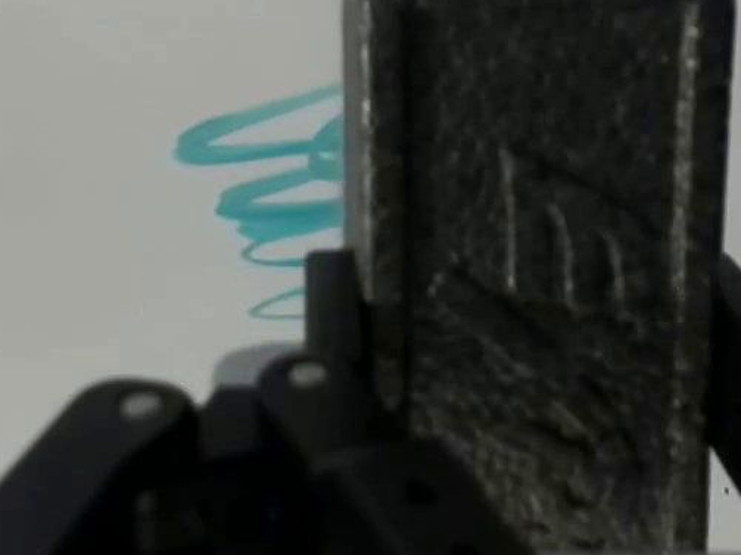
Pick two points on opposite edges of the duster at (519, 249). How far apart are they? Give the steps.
Actual size ≈ 4.9 cm
Opposite edges: (347, 245), (721, 255)
Size in pixels = √((721 − 347)² + (255 − 245)²) = 374 px
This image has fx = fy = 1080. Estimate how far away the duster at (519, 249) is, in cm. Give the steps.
Distance from the camera = focal length × actual size / size in pixels = 1080 × 4.9 / 374 = 14.1 cm
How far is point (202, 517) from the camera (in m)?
0.116
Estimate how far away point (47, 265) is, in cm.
28.5
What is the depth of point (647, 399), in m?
0.145
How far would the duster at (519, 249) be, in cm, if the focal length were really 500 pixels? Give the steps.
Distance from the camera = focal length × actual size / size in pixels = 500 × 4.9 / 374 = 6.6 cm
